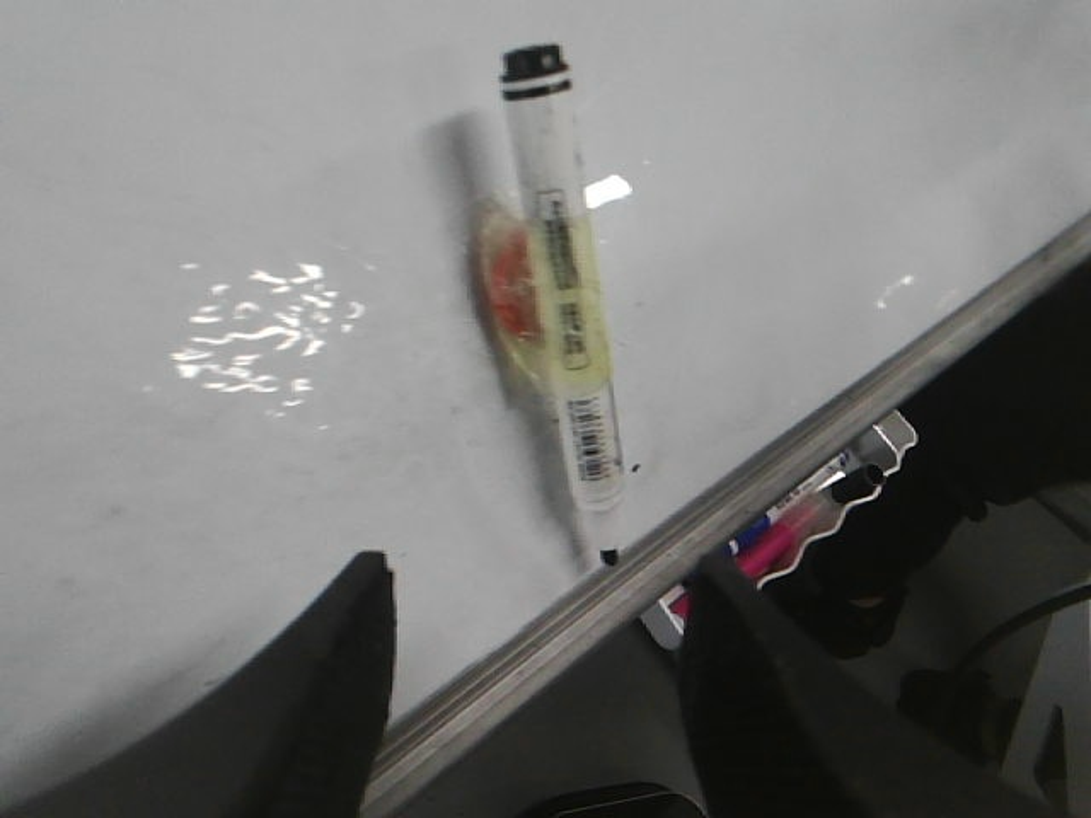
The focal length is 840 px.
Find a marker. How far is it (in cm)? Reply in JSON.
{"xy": [536, 84], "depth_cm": 18.4}
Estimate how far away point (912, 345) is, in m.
0.337
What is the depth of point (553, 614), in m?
0.232
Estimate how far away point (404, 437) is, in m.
0.196
